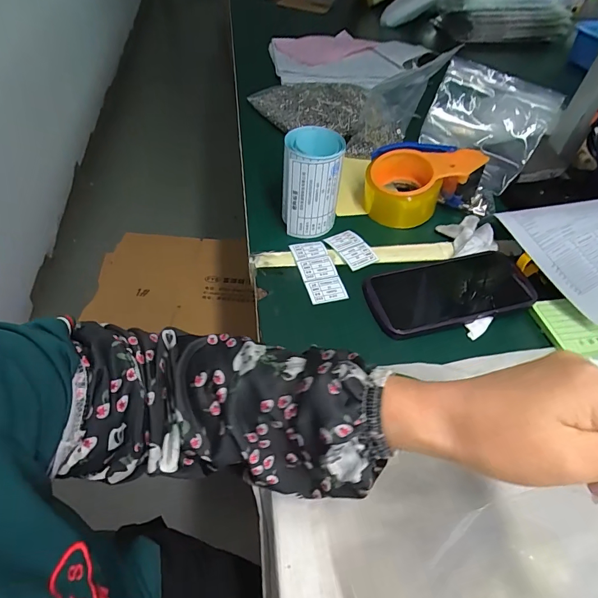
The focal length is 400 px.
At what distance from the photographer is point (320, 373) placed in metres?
0.216

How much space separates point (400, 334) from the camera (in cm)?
39.0

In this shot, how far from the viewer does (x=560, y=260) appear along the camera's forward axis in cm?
40.5

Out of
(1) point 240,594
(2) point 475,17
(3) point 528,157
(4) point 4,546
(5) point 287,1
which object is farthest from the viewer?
(5) point 287,1

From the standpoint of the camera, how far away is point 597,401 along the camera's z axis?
6.47 inches

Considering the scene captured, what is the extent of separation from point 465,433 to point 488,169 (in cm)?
47.5

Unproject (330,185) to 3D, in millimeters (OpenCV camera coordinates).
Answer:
(35, -126, 441)

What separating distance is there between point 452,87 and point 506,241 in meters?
0.225

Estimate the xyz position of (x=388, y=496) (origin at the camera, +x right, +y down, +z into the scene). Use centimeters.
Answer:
(6.7, 14.9, 29.7)

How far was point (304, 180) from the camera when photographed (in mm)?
424

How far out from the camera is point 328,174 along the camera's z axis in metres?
0.428

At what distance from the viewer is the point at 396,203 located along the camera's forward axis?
48.5 centimetres

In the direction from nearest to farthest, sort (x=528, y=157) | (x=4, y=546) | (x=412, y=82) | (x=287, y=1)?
(x=4, y=546), (x=528, y=157), (x=412, y=82), (x=287, y=1)

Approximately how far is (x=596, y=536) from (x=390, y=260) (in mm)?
303

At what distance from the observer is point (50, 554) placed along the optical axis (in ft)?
0.579

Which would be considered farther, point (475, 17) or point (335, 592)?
point (475, 17)

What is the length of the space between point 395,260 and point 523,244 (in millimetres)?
136

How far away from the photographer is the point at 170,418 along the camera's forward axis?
0.246 m

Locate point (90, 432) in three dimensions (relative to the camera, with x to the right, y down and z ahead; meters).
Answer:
(-0.111, 0.071, 0.209)

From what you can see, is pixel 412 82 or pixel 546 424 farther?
pixel 412 82

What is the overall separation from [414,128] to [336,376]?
0.555m

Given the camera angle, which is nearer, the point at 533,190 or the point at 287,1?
the point at 533,190

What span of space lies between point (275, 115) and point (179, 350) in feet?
1.806
